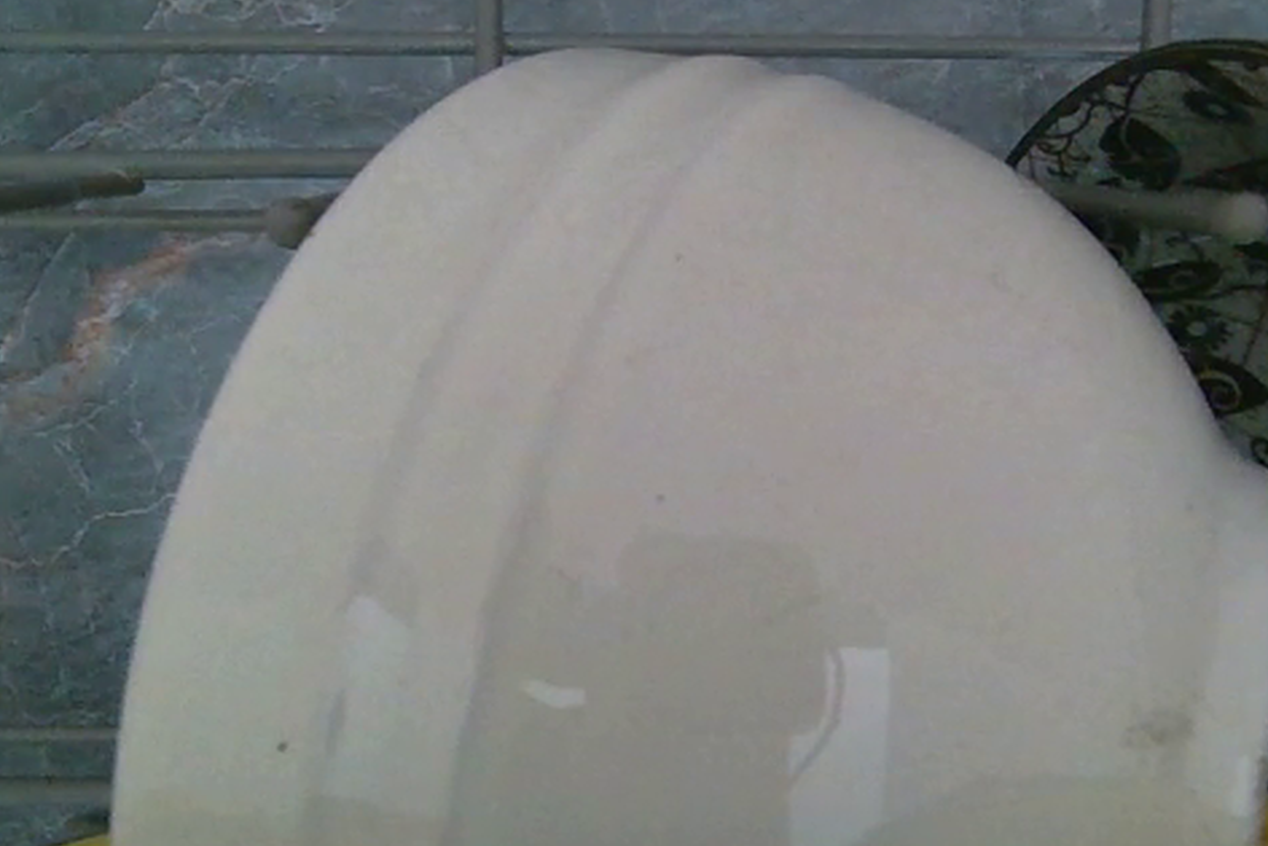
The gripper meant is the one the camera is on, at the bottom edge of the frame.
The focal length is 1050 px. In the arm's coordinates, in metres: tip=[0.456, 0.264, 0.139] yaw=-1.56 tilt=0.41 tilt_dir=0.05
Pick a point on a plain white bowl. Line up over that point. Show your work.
Plain white bowl: pixel (713, 637)
Spot straight below the gripper: (743, 837)
Offset right in the picture ≈ -0.002 m
Offset up in the picture ≈ 0.026 m
Picture right, in the arm's axes = (cos(yaw), sin(yaw)) = (cos(-1.56), sin(-1.56)) = (0.011, -1.000)
Picture up, in the arm's axes = (-sin(yaw), cos(yaw)) = (1.000, 0.011)
Move = offset right × picture right + offset up × picture up = -0.002 × (0.011, -1.000) + 0.026 × (1.000, 0.011) = (0.026, 0.002) m
New position = tip + move = (0.456, 0.264) + (0.026, 0.002) = (0.482, 0.266) m
Length of the move = √(0.026² + 0.002²) = 0.026 m
Lined up before the move (within 0.02 m)? 0.026 ≥ 0.02, so no
